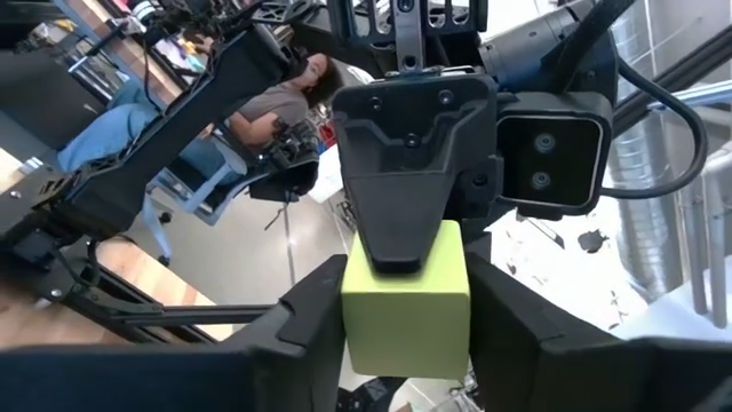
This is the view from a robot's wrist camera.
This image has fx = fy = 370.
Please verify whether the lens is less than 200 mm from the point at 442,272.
yep
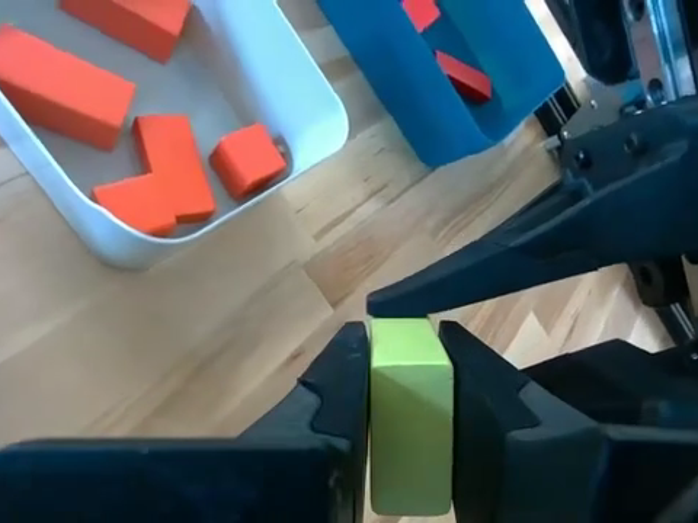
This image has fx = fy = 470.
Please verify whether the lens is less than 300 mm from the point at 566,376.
yep
